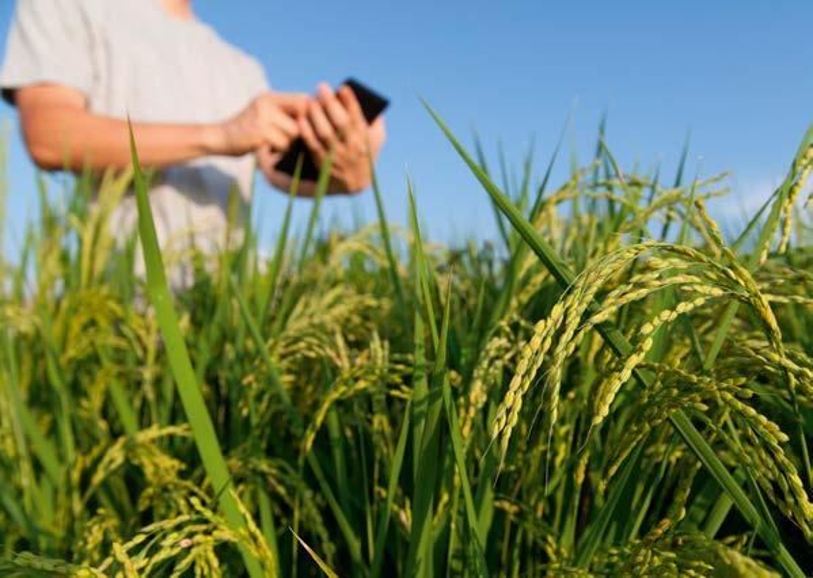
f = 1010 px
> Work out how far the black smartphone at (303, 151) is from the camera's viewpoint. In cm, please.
Somewhere near 124 centimeters.
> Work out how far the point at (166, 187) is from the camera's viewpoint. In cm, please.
Somewhere near 131 centimeters.
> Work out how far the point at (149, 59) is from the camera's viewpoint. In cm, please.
Somewhere near 132 centimeters.
